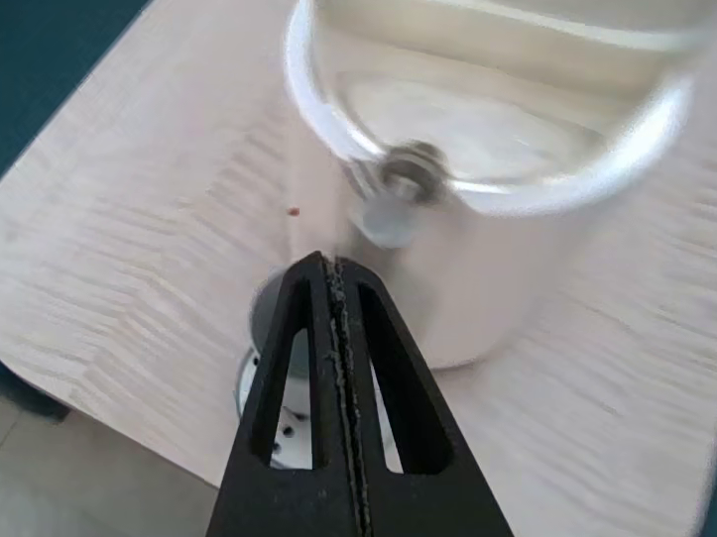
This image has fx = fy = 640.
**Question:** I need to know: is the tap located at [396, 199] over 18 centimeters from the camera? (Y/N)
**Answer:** Y.

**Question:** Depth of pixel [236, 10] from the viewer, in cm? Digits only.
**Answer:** 69.8

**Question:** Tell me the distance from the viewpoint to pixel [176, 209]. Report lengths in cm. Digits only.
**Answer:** 57.2

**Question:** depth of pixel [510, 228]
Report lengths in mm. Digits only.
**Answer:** 326

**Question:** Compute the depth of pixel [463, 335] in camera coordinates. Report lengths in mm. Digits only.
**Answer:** 455

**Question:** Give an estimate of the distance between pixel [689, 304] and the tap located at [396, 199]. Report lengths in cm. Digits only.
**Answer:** 36.0

